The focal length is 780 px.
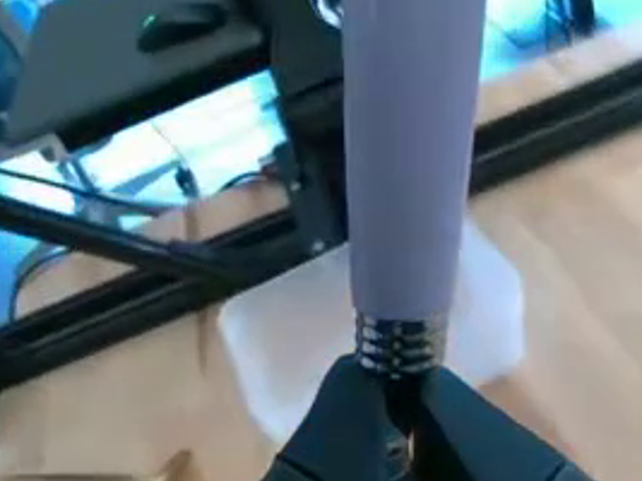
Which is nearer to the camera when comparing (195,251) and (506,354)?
(506,354)

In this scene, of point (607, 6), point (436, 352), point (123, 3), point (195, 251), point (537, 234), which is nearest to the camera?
point (436, 352)

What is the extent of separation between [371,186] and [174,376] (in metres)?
0.545

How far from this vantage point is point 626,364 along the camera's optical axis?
1.562 feet

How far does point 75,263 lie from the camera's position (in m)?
0.797

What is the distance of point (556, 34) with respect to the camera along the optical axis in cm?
267.2

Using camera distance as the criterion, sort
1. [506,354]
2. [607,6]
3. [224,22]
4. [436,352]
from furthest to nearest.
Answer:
[607,6] > [224,22] > [506,354] > [436,352]

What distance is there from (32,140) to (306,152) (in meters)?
0.494

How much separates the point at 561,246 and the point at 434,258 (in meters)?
0.512

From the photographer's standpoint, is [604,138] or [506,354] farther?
[604,138]

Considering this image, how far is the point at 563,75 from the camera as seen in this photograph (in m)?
0.766

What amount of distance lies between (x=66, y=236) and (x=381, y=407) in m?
0.562

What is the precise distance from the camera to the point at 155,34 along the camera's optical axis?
1.043 metres

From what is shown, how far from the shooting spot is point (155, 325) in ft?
2.205

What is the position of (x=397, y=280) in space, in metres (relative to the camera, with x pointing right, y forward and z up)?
(0.010, 0.096, -0.005)

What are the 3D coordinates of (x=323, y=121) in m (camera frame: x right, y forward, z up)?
(0.003, 0.614, 0.093)

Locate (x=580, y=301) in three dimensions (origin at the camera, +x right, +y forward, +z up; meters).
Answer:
(0.179, 0.530, -0.042)

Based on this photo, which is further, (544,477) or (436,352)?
(436,352)

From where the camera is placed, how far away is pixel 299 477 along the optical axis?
0.231 feet

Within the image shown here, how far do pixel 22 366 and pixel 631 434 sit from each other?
49.2 cm

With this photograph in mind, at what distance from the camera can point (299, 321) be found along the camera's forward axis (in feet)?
1.880

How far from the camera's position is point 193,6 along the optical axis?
1.055 meters
